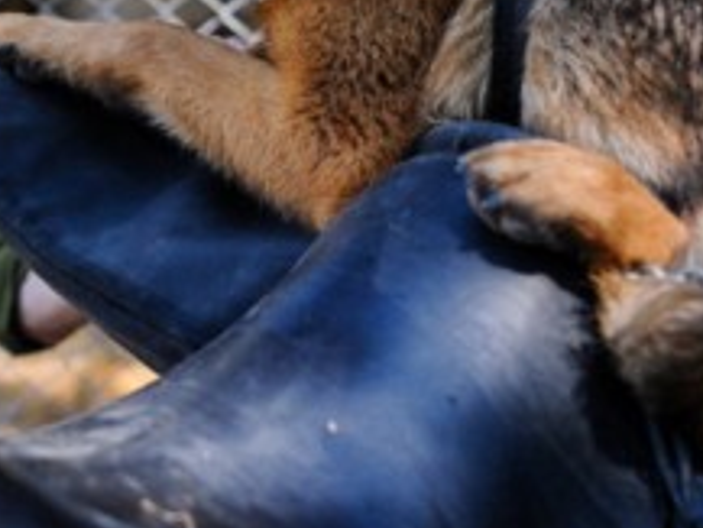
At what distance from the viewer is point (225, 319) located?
5.74 ft

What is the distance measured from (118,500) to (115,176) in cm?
89

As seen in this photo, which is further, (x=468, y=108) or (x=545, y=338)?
(x=468, y=108)

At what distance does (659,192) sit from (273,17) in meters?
0.90

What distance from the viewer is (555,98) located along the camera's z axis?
2049 mm

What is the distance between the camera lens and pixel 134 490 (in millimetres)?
1188

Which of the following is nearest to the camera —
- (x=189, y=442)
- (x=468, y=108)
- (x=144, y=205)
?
(x=189, y=442)

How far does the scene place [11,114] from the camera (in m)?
2.04

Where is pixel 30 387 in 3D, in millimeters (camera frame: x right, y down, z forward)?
(-990, 382, 5471)

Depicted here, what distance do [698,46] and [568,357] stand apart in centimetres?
61

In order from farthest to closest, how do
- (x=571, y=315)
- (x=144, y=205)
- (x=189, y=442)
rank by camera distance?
(x=144, y=205)
(x=571, y=315)
(x=189, y=442)

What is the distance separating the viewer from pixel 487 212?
1592 mm

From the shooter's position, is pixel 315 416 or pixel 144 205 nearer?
pixel 315 416

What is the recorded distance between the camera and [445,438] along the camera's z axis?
1.33 m

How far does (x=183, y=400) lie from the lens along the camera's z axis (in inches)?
52.9

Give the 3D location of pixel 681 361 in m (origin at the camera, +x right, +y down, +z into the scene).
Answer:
(0.27, 0.08, 1.48)

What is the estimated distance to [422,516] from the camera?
4.20 ft

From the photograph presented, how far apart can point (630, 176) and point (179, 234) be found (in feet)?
1.54

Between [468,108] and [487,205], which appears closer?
[487,205]

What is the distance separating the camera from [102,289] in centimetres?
183

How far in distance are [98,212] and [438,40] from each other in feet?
2.43

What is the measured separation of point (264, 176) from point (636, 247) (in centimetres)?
69

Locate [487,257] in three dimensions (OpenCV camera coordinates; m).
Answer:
(0.12, -0.01, 1.54)
